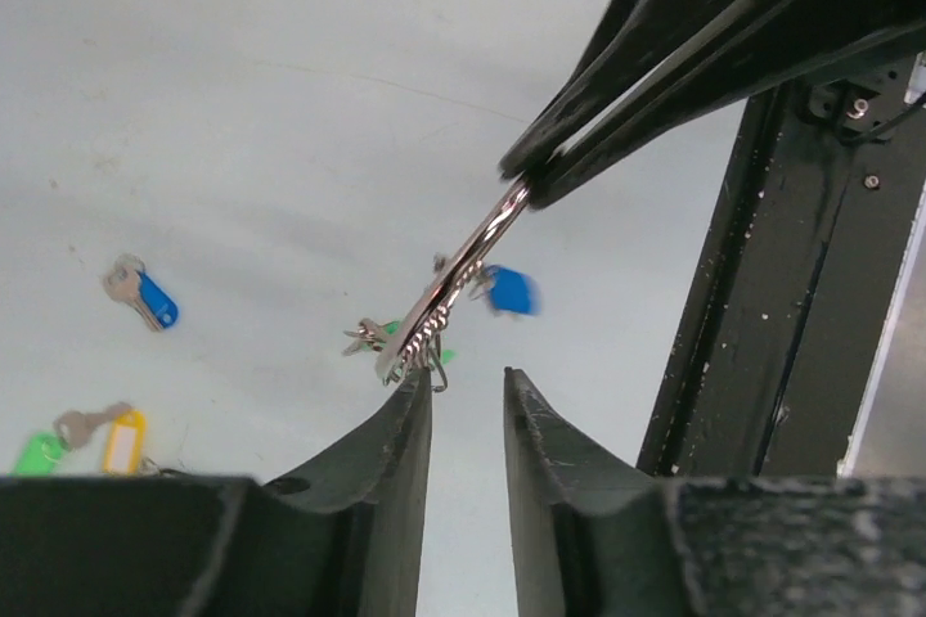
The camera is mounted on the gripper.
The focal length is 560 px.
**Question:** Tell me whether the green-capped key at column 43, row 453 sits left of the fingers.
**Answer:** yes

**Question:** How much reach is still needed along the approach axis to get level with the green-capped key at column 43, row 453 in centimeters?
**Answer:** 8.4

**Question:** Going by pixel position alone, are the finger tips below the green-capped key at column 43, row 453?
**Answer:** no

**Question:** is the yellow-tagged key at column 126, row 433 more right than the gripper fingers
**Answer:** no

